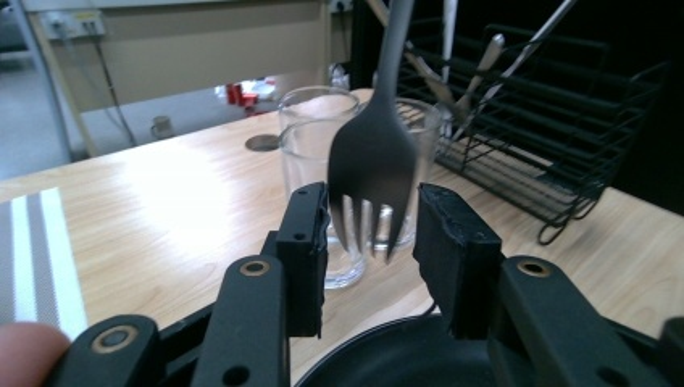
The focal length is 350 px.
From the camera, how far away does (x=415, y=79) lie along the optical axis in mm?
374

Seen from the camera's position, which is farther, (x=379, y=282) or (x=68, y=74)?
(x=68, y=74)

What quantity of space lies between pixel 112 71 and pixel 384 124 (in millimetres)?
1553

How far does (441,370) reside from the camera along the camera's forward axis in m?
0.189

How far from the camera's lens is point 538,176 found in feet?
1.253

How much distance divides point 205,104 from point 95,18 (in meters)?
1.075

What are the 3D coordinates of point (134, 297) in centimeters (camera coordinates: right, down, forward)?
(-14.7, 7.5, 24.9)

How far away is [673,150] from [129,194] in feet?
3.310

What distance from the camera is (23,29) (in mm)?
1127

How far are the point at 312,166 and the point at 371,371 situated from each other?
0.373 ft

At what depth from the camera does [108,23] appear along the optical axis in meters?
1.233

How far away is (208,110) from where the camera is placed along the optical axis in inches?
85.87

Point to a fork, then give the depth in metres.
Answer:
(371, 162), 0.099 metres

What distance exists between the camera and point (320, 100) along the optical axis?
11.61 inches

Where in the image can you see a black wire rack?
[523,121]

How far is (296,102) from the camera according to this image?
286 millimetres

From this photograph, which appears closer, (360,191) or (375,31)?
(360,191)

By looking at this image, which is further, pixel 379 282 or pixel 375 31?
pixel 375 31

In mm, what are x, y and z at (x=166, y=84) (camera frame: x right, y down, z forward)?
(-719, -449, 1444)
